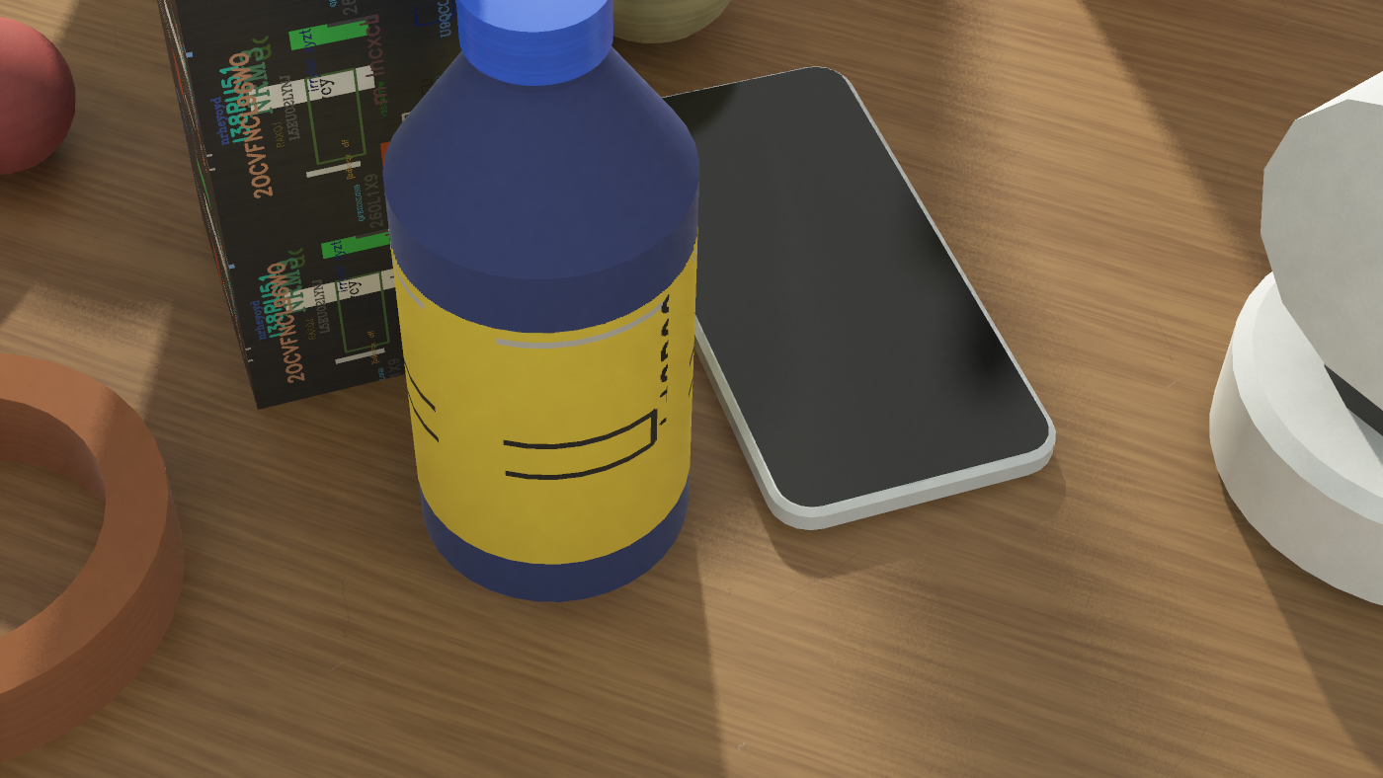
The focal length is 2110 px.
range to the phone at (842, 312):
0.550 m
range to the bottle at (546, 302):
0.421 m
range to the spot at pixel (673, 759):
0.470 m
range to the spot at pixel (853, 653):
0.490 m
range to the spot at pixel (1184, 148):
0.608 m
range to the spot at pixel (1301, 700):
0.484 m
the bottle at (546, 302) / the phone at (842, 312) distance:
0.146 m
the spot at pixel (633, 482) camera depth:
0.474 m
